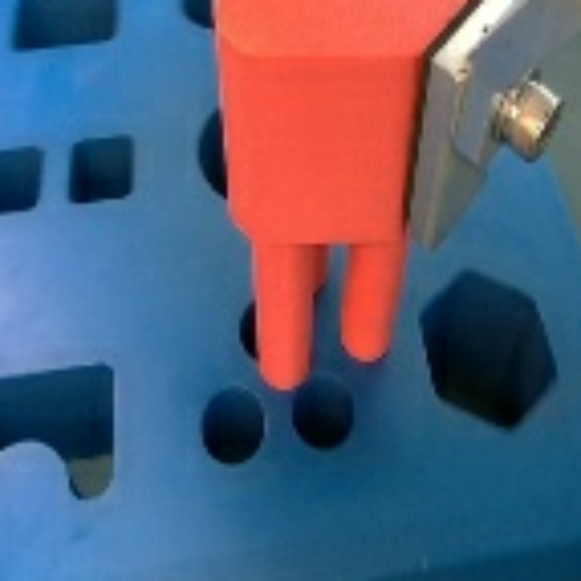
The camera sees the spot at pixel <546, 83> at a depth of 0.320 meters.
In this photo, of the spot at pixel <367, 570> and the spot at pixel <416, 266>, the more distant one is the spot at pixel <416, 266>.
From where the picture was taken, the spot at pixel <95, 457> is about 0.230 meters away.
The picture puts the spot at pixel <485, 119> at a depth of 0.108 meters.
